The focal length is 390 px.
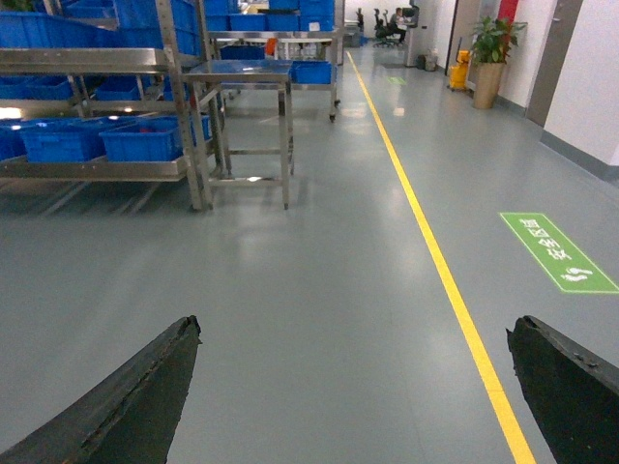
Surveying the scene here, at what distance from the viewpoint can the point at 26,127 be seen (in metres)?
2.317

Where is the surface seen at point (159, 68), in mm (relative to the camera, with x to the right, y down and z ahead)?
(-751, -819, 1842)

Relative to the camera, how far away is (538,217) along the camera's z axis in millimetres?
2329

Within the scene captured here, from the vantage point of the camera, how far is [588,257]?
1.949 metres

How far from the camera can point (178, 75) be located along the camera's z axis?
194.3cm

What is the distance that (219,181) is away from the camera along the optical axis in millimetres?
2295

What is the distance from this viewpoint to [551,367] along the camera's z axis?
85 mm

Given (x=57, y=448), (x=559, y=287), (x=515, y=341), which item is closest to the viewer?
(x=57, y=448)

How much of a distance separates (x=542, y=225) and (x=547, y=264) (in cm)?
43.0

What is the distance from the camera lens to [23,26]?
1788mm

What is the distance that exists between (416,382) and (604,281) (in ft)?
3.739

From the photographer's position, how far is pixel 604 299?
1665mm

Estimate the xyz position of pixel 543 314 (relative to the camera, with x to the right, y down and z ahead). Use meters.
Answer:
(0.920, 0.304, 1.580)

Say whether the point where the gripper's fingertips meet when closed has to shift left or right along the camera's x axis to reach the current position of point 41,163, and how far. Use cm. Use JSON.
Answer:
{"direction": "left", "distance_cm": 146.8}

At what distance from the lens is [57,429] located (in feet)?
0.206

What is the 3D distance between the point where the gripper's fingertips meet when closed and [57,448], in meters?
0.065

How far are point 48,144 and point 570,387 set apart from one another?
2535 millimetres

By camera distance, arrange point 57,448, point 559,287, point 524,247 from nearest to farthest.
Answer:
point 57,448
point 559,287
point 524,247

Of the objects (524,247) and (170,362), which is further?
(524,247)

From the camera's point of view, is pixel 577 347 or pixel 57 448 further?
pixel 577 347

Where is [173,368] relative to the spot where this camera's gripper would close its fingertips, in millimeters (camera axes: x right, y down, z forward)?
(-40, 5, -17)

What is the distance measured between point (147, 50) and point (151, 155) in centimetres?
52.4

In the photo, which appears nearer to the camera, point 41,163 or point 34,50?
point 34,50

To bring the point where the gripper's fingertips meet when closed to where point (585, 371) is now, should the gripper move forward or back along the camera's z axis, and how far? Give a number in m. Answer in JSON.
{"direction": "back", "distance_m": 0.022}

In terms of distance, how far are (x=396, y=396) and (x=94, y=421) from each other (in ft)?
4.270

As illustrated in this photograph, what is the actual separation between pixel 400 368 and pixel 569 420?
133.8 cm

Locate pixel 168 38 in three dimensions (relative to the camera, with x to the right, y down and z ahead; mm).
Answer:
(-705, -962, 1841)
